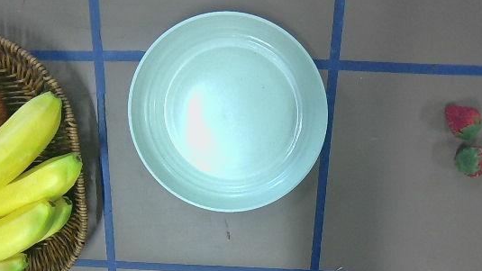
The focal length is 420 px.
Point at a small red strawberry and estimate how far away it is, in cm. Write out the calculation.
Location: (465, 118)
Opposite edges: (461, 138), (465, 106)
Size in pixels = √((465 − 461)² + (138 − 106)²) = 32 px
Physical size ≈ 3.2 cm
Distance from the camera = focal length × physical size / size in pixels = 420 × 3.2 / 32 = 42.0 cm
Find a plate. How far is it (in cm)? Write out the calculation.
Location: (229, 111)
Opposite edges: (227, 12), (227, 211)
Size in pixels = 211 − 12 = 199 px
Physical size ≈ 19.6 cm
Distance from the camera = focal length × physical size / size in pixels = 420 × 19.6 / 199 = 41.4 cm
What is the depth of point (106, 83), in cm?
43.4
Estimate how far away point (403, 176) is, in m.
0.457
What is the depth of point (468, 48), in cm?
41.7
